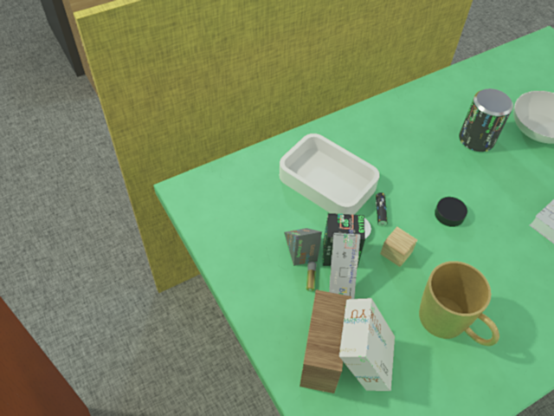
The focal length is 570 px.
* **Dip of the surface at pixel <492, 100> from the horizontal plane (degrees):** 0°
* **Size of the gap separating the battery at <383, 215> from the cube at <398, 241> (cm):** 3 cm
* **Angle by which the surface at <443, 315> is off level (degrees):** 89°
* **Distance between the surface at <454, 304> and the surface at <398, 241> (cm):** 14 cm
